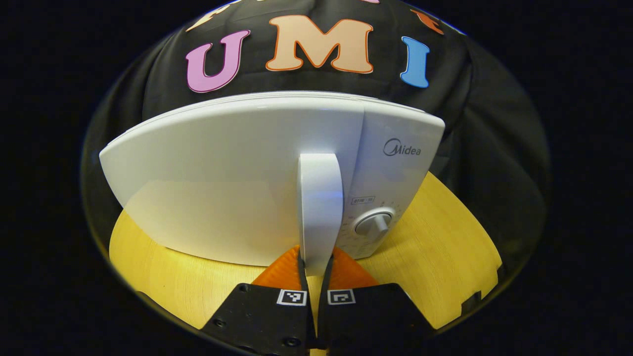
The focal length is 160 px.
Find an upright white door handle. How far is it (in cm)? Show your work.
Location: (320, 207)
Endpoints: (300, 214), (342, 213)
Apparent size = sqrt((342 - 300)^2 + (214 - 213)^2) = 42 px
Real size ≈ 2.1 cm
Distance from the camera = focal length * real size / apparent size = 160 * 2.1 / 42 = 8.0 cm
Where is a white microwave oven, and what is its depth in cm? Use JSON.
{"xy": [232, 183], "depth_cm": 9.4}
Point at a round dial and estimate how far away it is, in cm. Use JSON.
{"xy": [374, 224], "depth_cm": 12.9}
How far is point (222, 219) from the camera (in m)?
0.117
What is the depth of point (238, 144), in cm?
7.8
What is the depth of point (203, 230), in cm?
12.7
